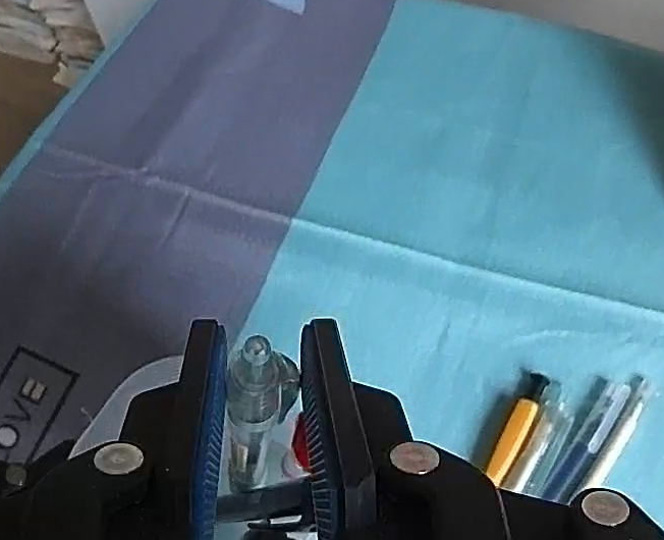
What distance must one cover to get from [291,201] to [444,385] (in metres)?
0.119

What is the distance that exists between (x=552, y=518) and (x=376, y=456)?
2.6 cm

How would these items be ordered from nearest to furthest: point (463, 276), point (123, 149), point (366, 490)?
point (366, 490) < point (463, 276) < point (123, 149)

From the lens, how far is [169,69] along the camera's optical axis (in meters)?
0.366

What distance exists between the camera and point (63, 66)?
110.1 centimetres

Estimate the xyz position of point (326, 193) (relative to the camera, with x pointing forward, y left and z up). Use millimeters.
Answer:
(314, 3, 38)

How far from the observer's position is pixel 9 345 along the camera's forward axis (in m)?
0.284

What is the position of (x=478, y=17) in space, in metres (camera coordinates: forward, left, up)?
(0.371, -0.096, 0.157)

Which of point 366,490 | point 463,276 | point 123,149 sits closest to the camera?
point 366,490

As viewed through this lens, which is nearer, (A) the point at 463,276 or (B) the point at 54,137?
(A) the point at 463,276

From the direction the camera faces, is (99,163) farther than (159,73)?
No

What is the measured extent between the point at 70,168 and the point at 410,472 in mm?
310

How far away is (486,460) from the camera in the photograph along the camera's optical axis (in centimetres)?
24.6

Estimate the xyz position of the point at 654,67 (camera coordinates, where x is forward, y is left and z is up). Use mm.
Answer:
(339, -203, 116)

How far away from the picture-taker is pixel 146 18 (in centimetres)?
39.3

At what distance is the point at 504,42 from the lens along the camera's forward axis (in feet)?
1.174

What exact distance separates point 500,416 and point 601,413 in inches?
1.76

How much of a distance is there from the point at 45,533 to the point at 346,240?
24.4 centimetres

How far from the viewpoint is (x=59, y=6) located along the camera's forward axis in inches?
36.82

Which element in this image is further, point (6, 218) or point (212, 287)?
point (6, 218)

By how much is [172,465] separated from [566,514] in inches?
2.09

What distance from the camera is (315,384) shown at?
0.102 metres

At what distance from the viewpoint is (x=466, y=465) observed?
0.269 ft
